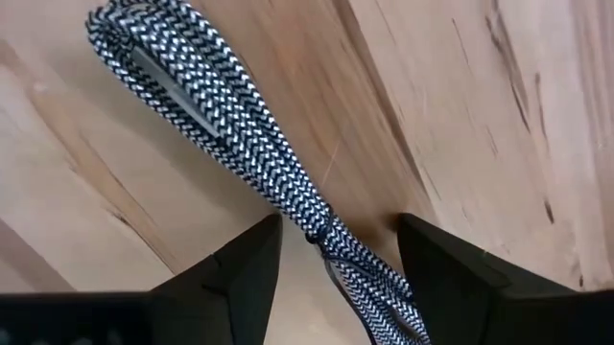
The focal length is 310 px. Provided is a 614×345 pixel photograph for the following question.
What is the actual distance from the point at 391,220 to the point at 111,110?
3.94 inches

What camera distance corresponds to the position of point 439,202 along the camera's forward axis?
11.4cm

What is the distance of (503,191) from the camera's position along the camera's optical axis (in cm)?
11.4

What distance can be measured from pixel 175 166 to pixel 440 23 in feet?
0.310

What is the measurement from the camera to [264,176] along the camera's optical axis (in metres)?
0.090

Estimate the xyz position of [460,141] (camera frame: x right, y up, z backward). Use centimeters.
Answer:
(4.9, 1.0, -10.4)

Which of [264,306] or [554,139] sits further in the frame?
[554,139]

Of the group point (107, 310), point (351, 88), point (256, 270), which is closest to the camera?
point (107, 310)

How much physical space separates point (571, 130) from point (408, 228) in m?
0.069

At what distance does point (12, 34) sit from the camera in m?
0.090

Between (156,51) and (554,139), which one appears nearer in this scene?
(156,51)

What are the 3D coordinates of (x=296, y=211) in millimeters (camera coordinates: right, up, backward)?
(-5, -12, -95)

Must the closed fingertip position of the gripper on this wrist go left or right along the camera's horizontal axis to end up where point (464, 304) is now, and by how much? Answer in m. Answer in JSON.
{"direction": "right", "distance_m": 0.022}

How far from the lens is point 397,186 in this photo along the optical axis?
0.357ft

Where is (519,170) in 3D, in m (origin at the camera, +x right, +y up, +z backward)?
(0.075, 0.001, -0.112)

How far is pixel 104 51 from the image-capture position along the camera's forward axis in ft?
0.250

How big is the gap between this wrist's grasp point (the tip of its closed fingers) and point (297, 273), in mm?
28

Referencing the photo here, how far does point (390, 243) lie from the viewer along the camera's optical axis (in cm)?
11.3

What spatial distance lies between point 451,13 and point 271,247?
85 millimetres

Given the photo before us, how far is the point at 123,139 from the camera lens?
101mm

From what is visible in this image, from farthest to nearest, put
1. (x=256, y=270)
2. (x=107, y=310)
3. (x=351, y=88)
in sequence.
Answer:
(x=351, y=88), (x=256, y=270), (x=107, y=310)

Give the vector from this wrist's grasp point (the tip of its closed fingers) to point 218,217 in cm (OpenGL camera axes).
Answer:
(-4.4, 0.3, -0.2)

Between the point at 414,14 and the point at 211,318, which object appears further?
the point at 414,14

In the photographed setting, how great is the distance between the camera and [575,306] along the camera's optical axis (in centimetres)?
4.2

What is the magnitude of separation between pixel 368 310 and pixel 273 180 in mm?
61

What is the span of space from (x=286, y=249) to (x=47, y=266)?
0.095 meters

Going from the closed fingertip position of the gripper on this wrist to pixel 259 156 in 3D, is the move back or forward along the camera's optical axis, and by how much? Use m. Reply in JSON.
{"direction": "back", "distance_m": 0.021}
